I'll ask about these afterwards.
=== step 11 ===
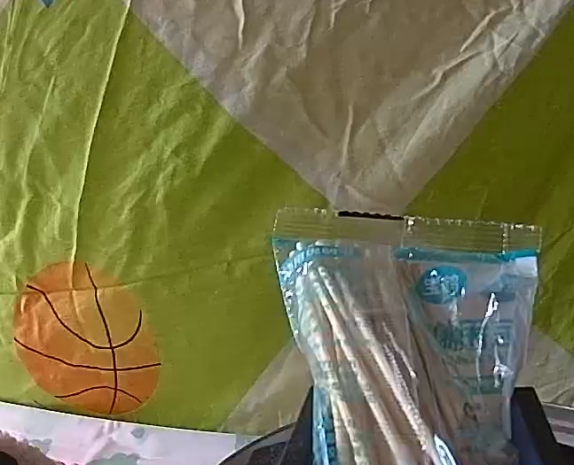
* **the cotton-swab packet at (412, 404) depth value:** 9.9 cm
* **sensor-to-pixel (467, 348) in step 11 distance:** 11.1 cm
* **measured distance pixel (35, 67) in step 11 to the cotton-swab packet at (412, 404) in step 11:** 40.7 cm
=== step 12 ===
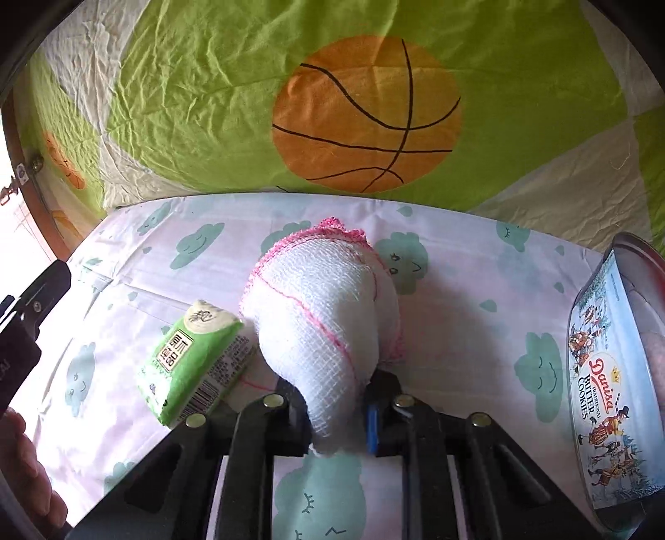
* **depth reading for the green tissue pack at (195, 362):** 10.1 cm
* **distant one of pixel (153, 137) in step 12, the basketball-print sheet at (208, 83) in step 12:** pixel (153, 137) in step 12
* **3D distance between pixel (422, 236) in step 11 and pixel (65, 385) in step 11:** 42.1 cm
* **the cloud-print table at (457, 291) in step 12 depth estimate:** 16.5 cm
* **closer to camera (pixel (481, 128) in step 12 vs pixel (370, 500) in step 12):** pixel (370, 500) in step 12
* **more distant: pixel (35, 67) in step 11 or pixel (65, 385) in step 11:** pixel (65, 385) in step 11
